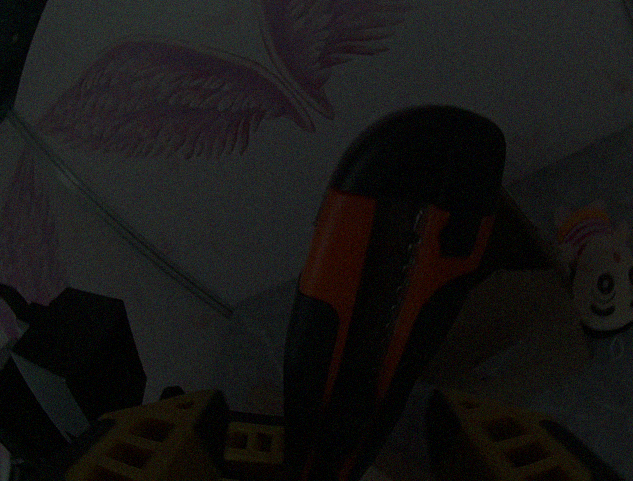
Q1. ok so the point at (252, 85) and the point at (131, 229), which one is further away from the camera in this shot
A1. the point at (131, 229)

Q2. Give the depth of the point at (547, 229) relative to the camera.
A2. about 16.4 inches

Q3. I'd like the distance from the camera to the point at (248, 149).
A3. about 23.1 inches

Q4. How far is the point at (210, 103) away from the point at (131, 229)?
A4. about 18.7 inches

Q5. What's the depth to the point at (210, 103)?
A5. about 20.9 inches

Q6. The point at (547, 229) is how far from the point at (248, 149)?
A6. about 20.7 inches

